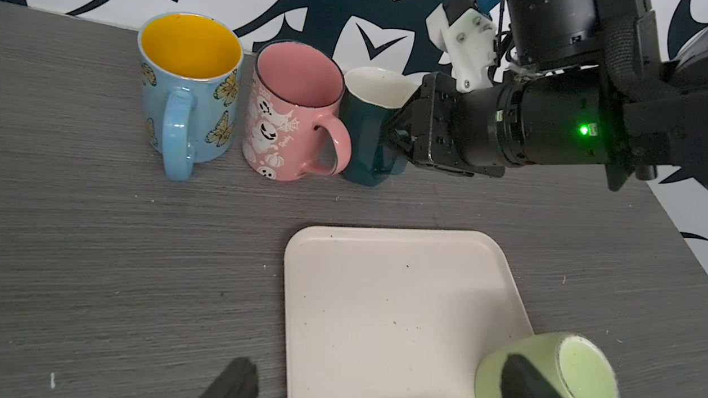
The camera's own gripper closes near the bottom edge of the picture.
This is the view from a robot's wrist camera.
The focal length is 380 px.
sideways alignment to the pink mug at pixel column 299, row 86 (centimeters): 7 left
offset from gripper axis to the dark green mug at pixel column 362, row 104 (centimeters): 1 left; 3 down
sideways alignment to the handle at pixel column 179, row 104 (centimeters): 16 left
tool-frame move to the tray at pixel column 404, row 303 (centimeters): 3 right; 21 down; 23 forward
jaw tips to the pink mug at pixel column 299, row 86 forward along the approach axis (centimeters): 33
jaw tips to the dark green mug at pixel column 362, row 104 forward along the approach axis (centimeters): 29
